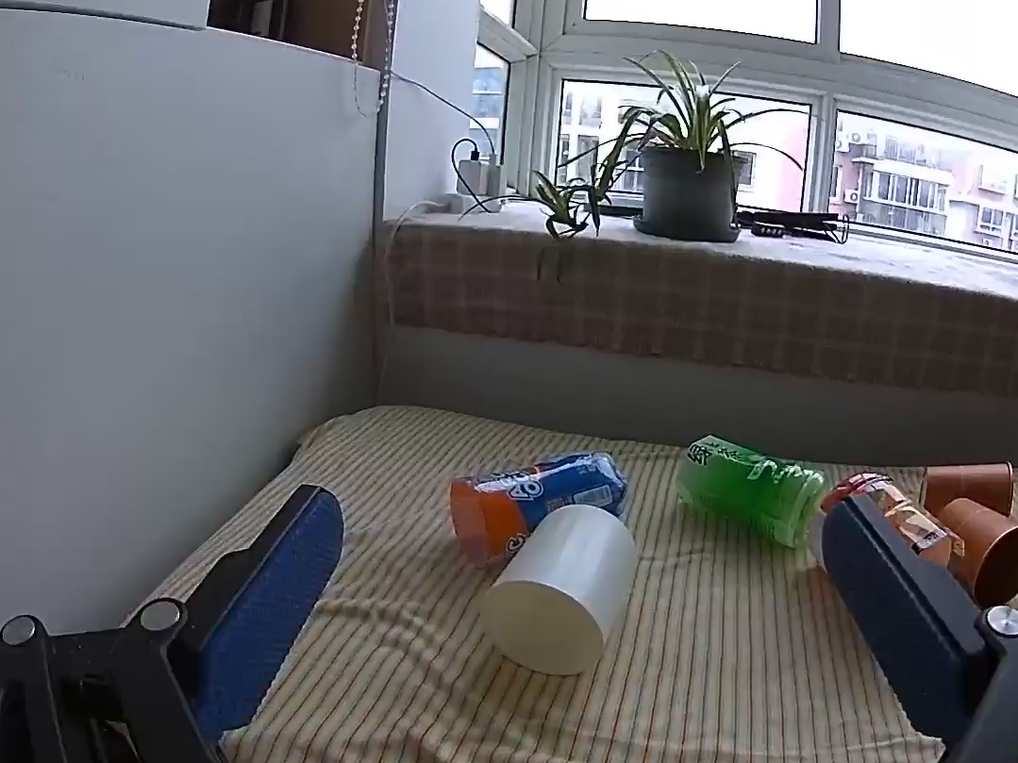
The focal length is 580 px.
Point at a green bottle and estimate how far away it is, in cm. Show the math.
Position in the image: (724, 480)
Edges: (737, 520), (762, 454)
Apparent size = sqrt((762 - 737)^2 + (520 - 454)^2) = 71 px
True size ≈ 5.6 cm
Depth = focal length * true size / apparent size = 580 * 5.6 / 71 = 45.7 cm
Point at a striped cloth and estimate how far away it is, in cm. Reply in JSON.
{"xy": [740, 736], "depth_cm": 24.9}
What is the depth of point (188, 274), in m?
0.41
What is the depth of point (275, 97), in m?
0.48
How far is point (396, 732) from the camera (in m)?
0.23
